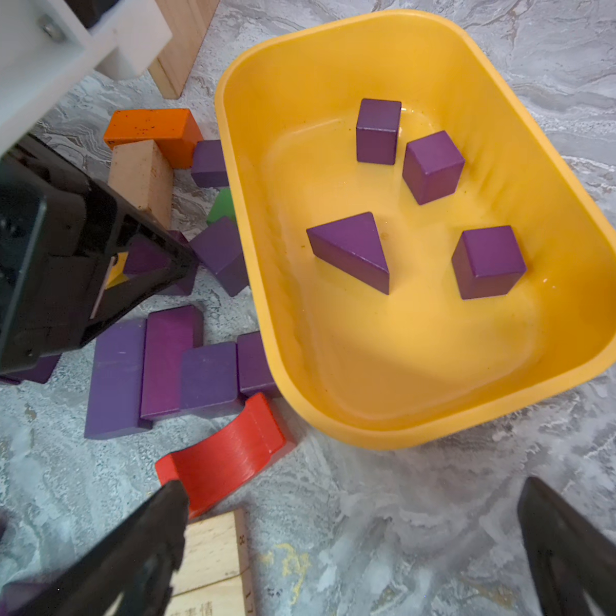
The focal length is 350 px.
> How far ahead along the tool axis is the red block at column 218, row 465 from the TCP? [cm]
About 6.0 cm, forward only.
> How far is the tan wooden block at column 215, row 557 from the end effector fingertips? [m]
Looks like 0.107 m.
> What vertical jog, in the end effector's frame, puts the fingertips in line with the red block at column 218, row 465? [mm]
You'd move 60 mm down.
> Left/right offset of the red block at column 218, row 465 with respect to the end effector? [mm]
I'd say 66 mm left.
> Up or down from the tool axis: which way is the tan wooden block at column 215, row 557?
Go down.
